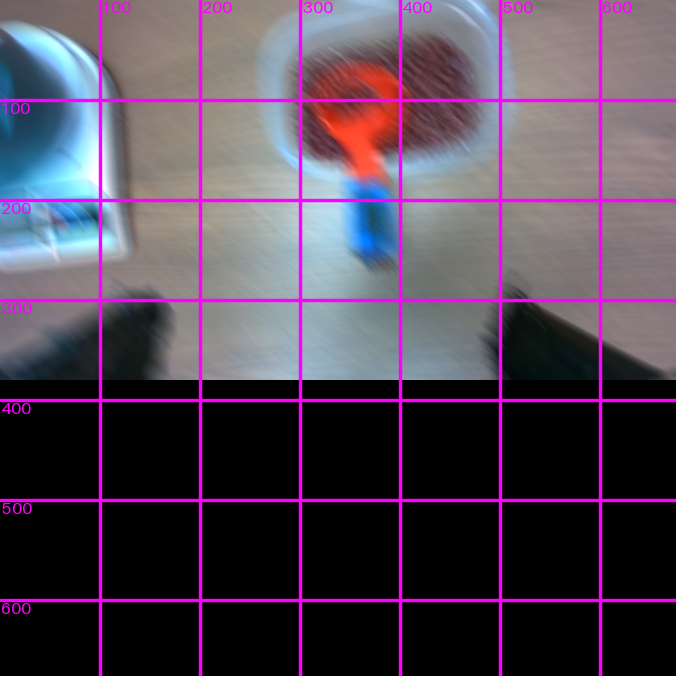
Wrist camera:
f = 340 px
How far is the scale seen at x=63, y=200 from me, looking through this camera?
It's about 12.8 inches away.
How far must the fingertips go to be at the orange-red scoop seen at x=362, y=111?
8.1 inches.
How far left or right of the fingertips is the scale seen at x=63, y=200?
Just about 10.3 inches left.
